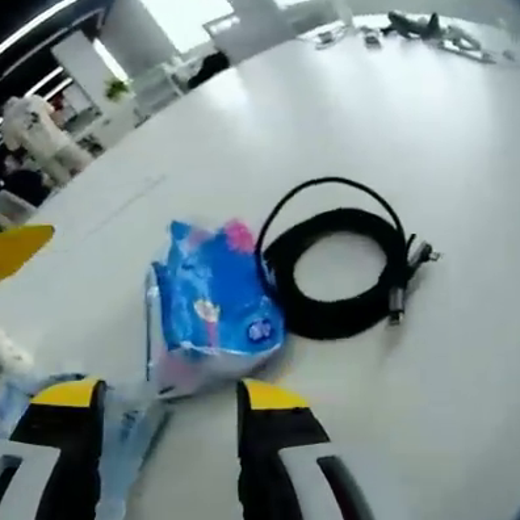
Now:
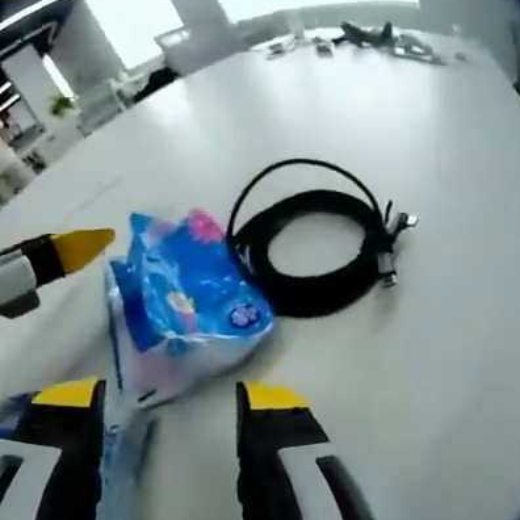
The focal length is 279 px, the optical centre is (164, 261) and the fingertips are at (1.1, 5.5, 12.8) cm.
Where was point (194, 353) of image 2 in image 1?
[208, 361]
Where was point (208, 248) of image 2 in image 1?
[242, 258]
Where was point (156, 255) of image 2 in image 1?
[193, 262]
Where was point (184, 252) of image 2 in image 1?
[220, 260]
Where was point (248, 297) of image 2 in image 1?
[266, 312]
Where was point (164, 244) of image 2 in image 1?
[202, 251]
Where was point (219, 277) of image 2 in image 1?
[247, 289]
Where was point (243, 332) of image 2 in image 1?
[254, 348]
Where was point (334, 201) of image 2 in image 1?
[362, 221]
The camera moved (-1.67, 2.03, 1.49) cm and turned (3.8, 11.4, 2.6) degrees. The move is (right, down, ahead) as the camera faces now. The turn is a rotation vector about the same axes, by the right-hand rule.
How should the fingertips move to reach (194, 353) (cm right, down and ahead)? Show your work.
In image 1: (208, 361)
Lens distortion: small
Corrected for the turn = (208, 361) rotated by (-3.8, -11.4, -2.6) degrees = (157, 380)
Disparity in x = 157 - 194 = -37 px
Pixels from centre = 157 - 164 = -7 px
Depth = (focal length · move right - pixels from centre · move ahead) / disparity = (279 · (-1.67) - (-7) · 1.49) / (-37) = (-465.93 - (-10.43)) / (-37) = -455.5 / (-37) = 12.3 cm
Right of the camera ≈ 1.4 cm
Down from the camera ≈ 4.2 cm
From the fingertips = (right, down, depth) - fingertips = (1.4, 4.2, 12.3) - (1.1, 5.5, 12.8) = (0.3, -1.3, -0.5) cm
Between the fingers? maybe
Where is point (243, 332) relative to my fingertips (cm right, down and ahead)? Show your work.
In image 1: (254, 348)
Lens distortion: small
Corrected for the turn = (254, 348) rotated by (-3.8, -11.4, -2.6) degrees = (201, 362)
Disparity in x = 201 - 243 = -42 px
Pixels from centre = 201 - 164 = 37 px
Depth = (focal length · move right - pixels from centre · move ahead) / disparity = (279 · (-1.67) - 37 · 1.49) / (-42) = (-465.93 - 55.13) / (-42) = -521.06 / (-42) = 12.4 cm
Right of the camera ≈ 3.7 cm
Down from the camera ≈ 3.4 cm
From the fingertips = (right, down, depth) - fingertips = (3.7, 3.4, 12.4) - (1.1, 5.5, 12.8) = (2.6, -2.1, -0.4) cm
Between the fingers? no
